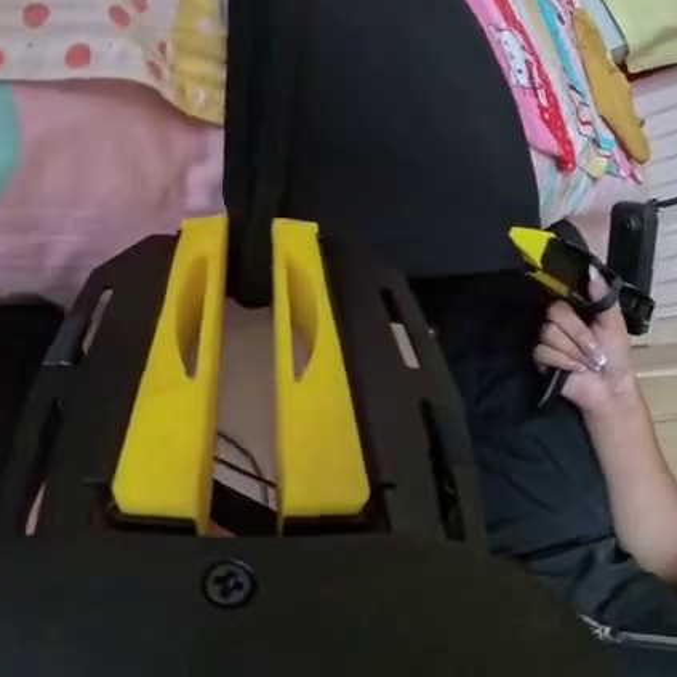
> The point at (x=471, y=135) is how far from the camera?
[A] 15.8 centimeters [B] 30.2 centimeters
[B]
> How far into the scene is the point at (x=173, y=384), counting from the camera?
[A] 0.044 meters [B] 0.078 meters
[B]
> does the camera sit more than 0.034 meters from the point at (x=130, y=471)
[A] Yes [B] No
[A]
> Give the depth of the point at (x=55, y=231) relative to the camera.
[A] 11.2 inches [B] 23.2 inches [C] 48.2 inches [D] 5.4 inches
[D]
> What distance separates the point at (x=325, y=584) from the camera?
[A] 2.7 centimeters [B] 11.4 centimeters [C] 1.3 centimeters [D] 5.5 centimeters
[D]
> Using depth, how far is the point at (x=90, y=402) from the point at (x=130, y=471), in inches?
0.6 inches
